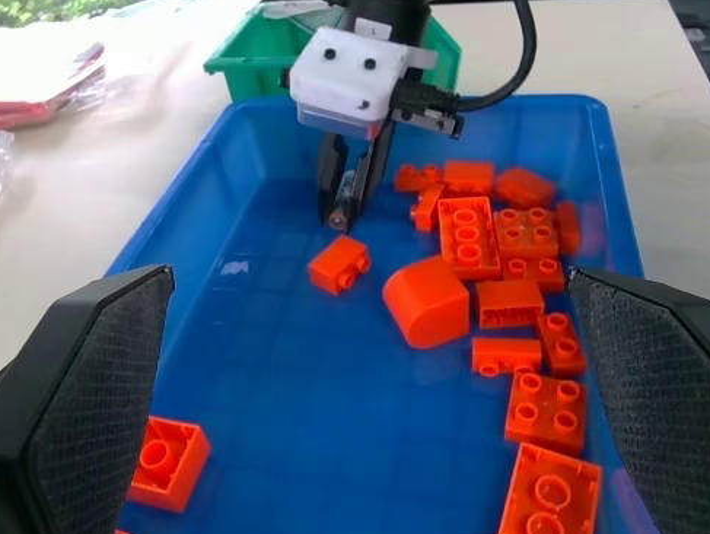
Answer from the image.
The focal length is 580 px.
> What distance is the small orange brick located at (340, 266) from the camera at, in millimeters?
310mm
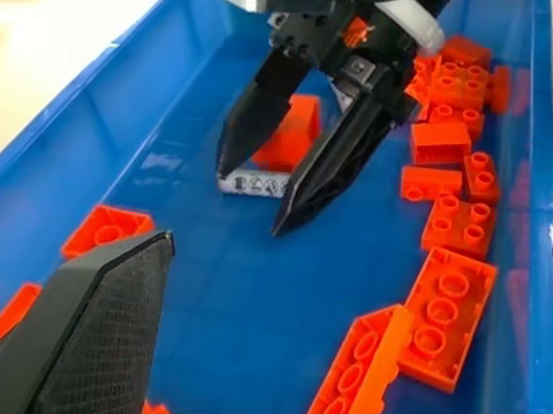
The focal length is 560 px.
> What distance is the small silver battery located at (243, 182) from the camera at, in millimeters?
286mm
